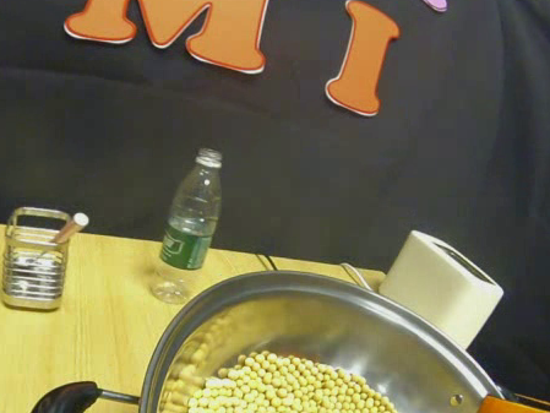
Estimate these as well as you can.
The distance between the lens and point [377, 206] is 103.4 cm.
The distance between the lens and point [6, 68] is 52.8 cm.
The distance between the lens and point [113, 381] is 32.1 cm.
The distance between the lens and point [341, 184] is 94.9 cm.
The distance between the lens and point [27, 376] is 27.6 cm.
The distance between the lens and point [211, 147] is 76.7 cm.
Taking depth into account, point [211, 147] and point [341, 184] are 34.4 cm apart.
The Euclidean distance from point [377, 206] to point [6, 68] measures 91.2 cm.
